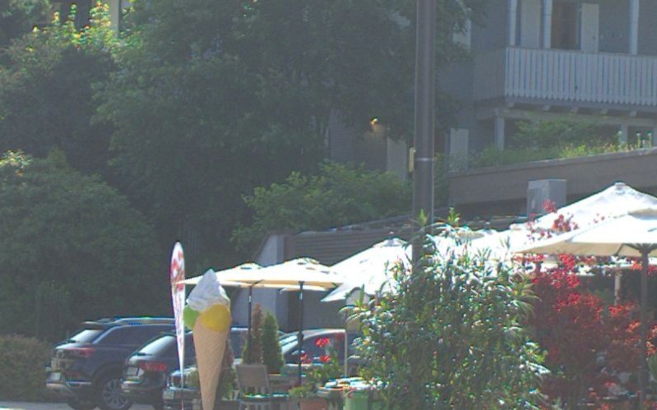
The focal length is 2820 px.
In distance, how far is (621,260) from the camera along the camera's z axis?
26.1 m

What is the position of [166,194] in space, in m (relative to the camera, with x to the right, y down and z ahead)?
(-3.35, -0.22, 58.03)

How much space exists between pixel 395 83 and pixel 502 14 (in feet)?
11.7

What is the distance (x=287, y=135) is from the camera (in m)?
56.3

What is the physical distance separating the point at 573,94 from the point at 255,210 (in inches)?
301

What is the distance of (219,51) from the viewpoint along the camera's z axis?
194 ft

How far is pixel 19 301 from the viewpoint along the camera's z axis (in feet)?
185

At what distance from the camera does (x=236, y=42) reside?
57863mm

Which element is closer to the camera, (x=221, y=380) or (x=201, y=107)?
(x=221, y=380)

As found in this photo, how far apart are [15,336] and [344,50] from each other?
924 centimetres

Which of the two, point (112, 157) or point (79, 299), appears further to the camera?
point (112, 157)

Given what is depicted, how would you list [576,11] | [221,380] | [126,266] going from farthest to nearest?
[576,11] > [126,266] > [221,380]

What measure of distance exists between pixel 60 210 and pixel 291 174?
4751 millimetres

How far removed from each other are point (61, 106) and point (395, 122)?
7.73m

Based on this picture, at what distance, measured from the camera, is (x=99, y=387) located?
45886 millimetres

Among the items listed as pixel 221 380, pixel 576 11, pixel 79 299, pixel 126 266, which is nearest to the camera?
pixel 221 380

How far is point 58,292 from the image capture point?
55916 millimetres

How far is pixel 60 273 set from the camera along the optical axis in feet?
185

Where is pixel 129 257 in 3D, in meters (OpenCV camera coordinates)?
(-3.95, 1.03, 55.73)

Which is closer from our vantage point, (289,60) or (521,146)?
(521,146)

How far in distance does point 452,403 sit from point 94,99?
4454 centimetres

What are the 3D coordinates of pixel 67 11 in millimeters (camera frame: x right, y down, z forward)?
(-6587, -4850, 71055)

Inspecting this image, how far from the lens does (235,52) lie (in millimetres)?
64971
